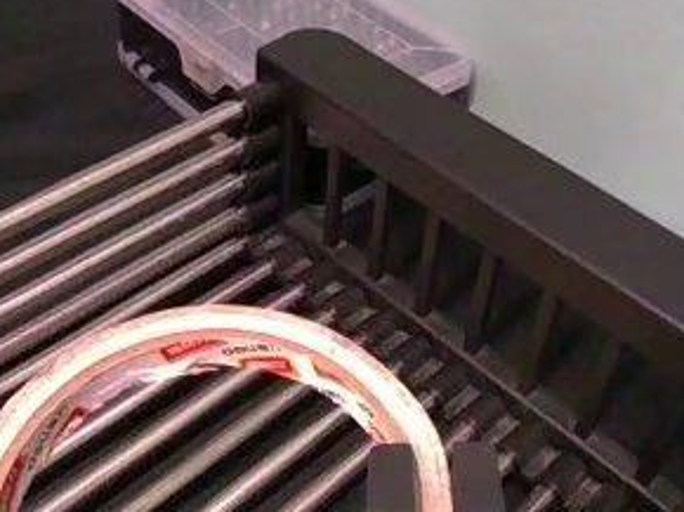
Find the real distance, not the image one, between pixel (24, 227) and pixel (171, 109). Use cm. 17.3cm
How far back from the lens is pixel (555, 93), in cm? 36.8cm
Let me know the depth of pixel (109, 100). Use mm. 440mm
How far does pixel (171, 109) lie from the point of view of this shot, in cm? 43.5cm
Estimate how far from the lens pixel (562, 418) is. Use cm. 29.5cm
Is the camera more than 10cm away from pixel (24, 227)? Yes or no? yes
